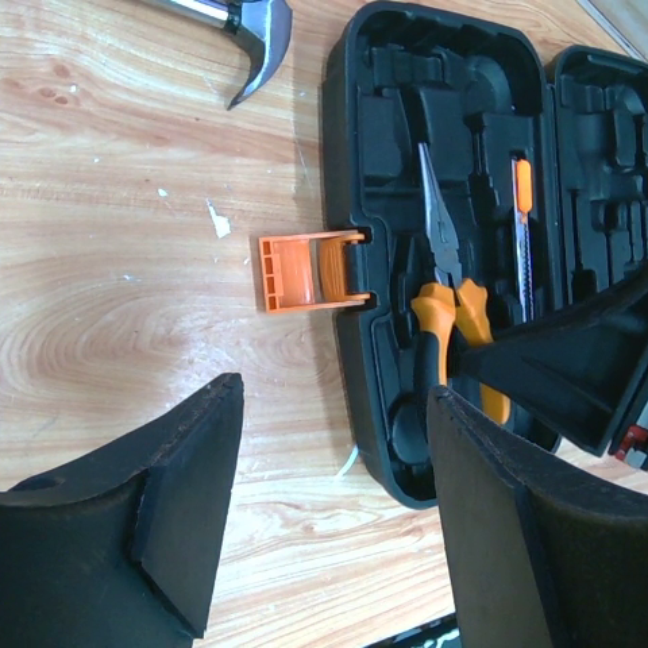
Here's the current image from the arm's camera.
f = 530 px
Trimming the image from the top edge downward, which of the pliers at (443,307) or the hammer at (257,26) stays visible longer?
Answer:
The pliers.
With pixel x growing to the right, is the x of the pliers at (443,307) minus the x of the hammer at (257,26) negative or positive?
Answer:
Positive.
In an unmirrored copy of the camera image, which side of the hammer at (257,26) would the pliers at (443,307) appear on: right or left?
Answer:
Right.
